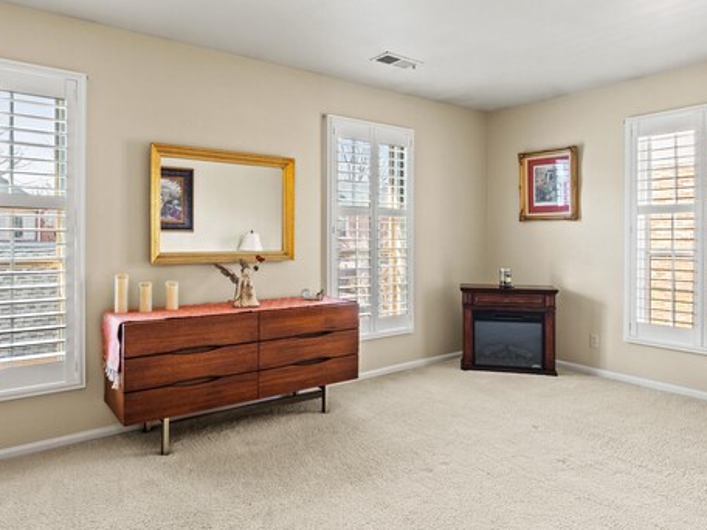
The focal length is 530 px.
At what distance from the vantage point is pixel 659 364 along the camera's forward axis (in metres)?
4.48

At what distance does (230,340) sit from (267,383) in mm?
411

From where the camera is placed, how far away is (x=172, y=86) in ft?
11.4

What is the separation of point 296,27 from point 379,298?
7.81 feet

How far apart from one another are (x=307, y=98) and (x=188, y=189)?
131 cm

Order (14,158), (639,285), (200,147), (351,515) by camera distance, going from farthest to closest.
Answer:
(639,285), (200,147), (14,158), (351,515)

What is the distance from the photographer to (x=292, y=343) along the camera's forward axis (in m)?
3.54

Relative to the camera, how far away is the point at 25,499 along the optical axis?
2.45m

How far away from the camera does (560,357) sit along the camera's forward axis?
5.20 meters

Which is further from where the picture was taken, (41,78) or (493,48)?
(493,48)

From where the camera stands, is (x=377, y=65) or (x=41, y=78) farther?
(x=377, y=65)

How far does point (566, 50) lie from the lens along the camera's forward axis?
3.80 meters

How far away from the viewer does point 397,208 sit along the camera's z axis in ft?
16.0

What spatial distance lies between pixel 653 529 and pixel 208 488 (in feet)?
6.57

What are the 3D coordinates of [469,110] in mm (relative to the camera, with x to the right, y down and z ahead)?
(1201, -1619, 5536)

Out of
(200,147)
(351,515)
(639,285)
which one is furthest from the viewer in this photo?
(639,285)

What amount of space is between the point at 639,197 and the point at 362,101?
2.48 m

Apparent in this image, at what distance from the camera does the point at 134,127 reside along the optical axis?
331 centimetres

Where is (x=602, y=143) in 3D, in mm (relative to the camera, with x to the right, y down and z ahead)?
(2207, -1088, 4774)

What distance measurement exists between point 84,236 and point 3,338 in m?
0.71

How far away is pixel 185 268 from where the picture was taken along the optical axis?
11.7 feet

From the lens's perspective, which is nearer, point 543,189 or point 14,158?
point 14,158

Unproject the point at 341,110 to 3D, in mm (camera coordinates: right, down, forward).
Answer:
(-104, -1312, 4437)
